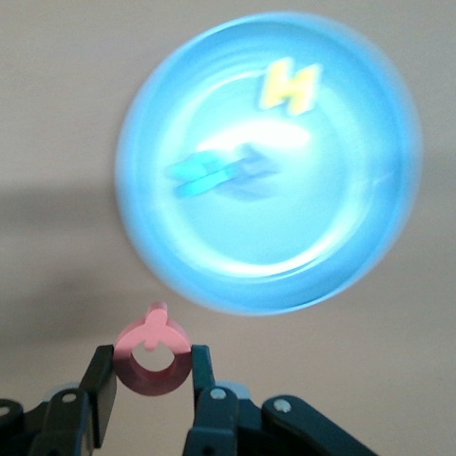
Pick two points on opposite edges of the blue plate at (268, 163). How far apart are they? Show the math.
Actual size ≈ 19.5 cm
Edges: (226, 23), (309, 304)
Size in pixels = √((309 − 226)² + (304 − 23)²) = 293 px
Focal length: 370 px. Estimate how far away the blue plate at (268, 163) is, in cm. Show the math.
Distance from the camera = focal length × actual size ÷ size in pixels = 370 × 19.5 ÷ 293 = 24.6 cm
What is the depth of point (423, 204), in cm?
28.2
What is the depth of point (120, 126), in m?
0.26
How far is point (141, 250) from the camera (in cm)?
27.1
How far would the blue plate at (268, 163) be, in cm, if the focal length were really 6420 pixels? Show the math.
Distance from the camera = focal length × actual size ÷ size in pixels = 6420 × 19.5 ÷ 293 = 427.3 cm
